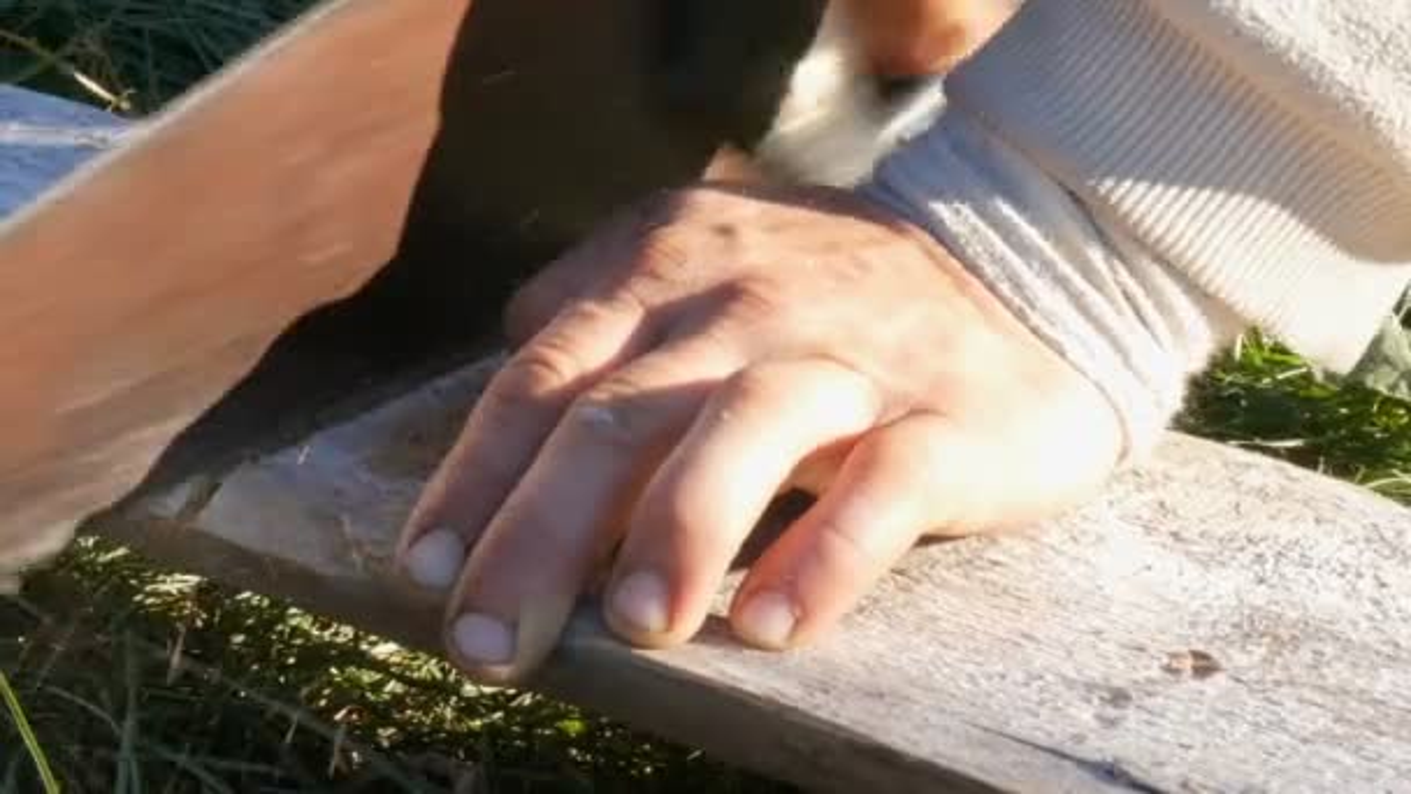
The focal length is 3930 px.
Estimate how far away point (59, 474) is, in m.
0.815
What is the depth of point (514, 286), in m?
0.879
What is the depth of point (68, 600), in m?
0.937
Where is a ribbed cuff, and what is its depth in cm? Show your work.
Pixel: (1059, 272)
Edges: (910, 142), (1184, 379)
Span in pixels = sqrt((1184 - 910)^2 + (379 - 142)^2) = 362 px
Actual span ≈ 7.8 cm
Depth = focal length * actual span / span in pixels = 3930 * 7.8 / 362 = 84.7 cm
